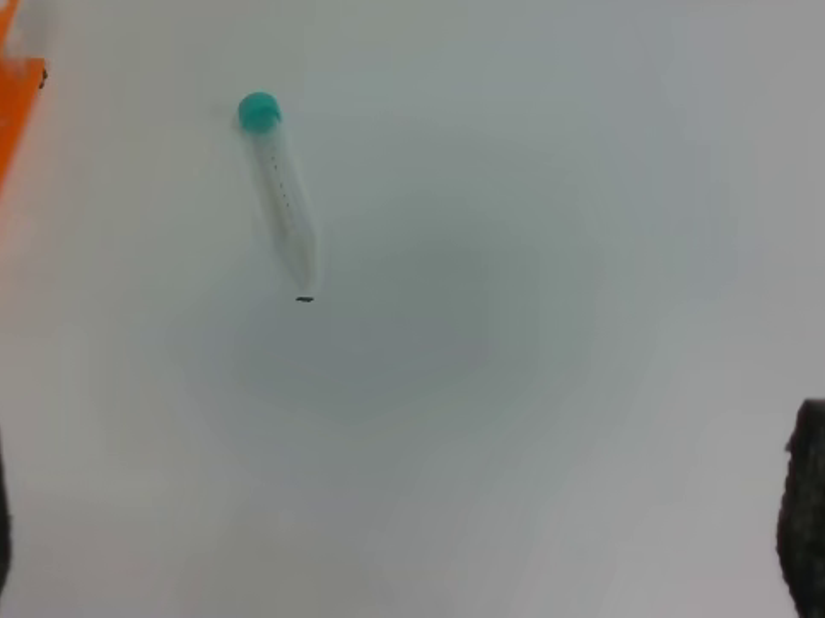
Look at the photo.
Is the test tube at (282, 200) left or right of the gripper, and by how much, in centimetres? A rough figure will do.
Probably 4 centimetres left.
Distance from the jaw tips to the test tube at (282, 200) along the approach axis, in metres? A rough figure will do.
Close to 0.37 metres.
